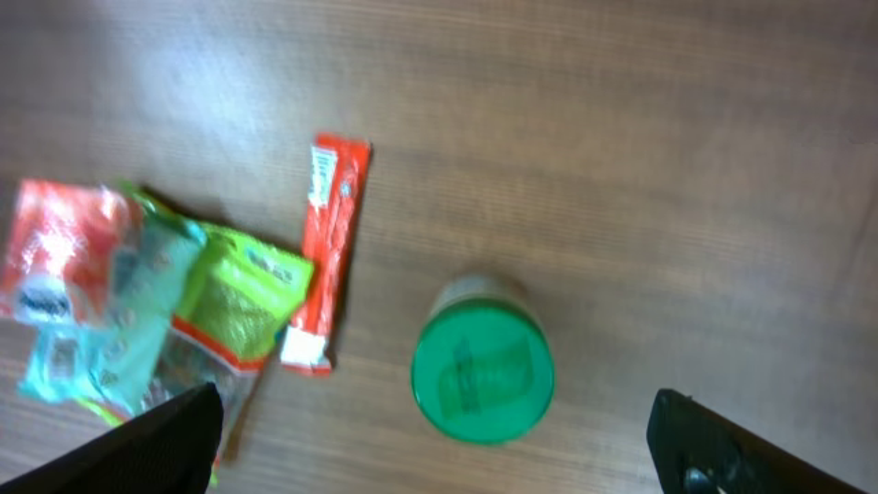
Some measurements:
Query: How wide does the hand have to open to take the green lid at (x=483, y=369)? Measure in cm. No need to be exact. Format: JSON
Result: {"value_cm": 6}
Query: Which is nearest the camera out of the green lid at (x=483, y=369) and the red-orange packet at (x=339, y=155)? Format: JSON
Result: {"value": "green lid"}
